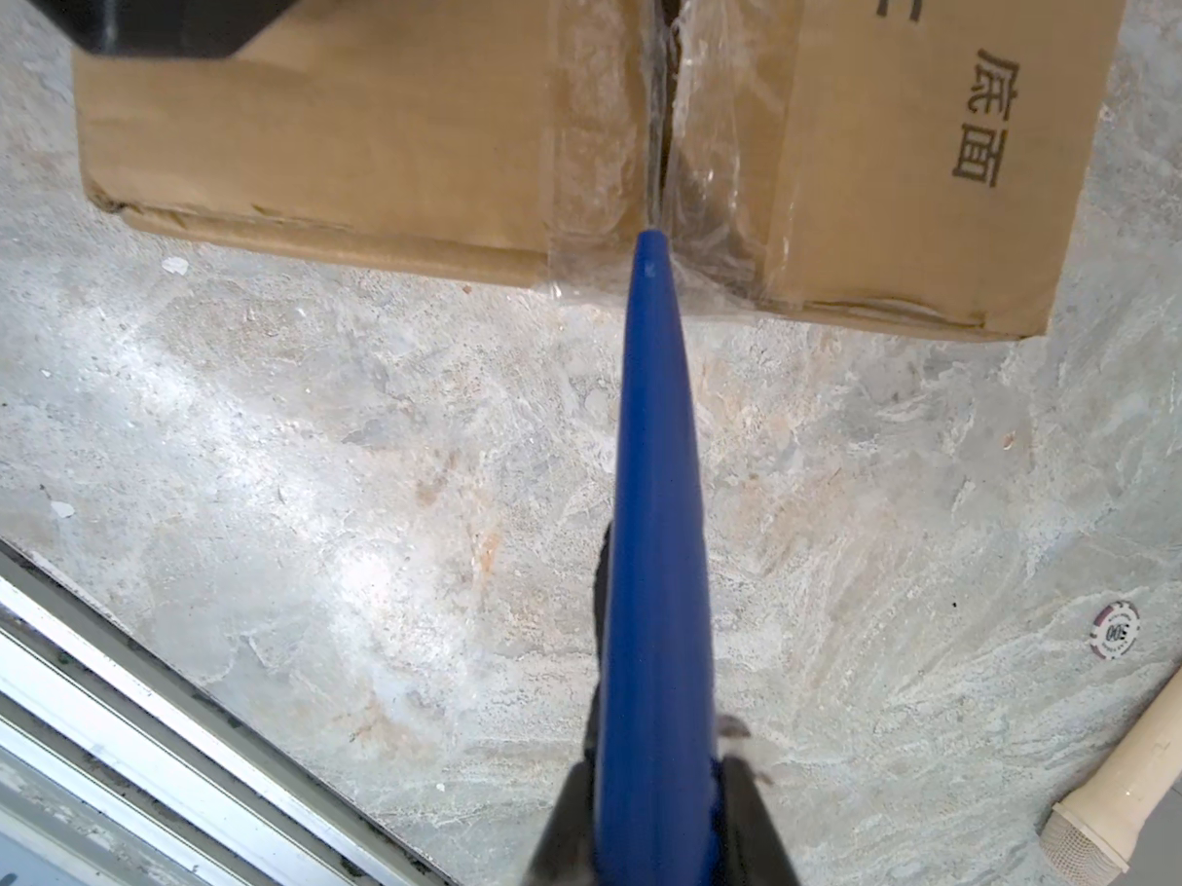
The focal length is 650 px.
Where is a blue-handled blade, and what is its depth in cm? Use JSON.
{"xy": [654, 766], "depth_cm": 7.4}
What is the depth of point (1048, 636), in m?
0.45
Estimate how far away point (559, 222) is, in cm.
13.5
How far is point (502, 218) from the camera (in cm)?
13.2
